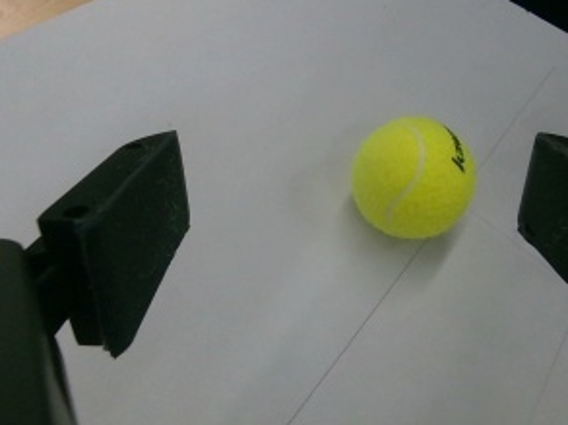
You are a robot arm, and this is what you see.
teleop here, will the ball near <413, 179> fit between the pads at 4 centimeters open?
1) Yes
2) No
2) No
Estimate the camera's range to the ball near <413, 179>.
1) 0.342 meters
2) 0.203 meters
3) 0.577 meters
2) 0.203 meters
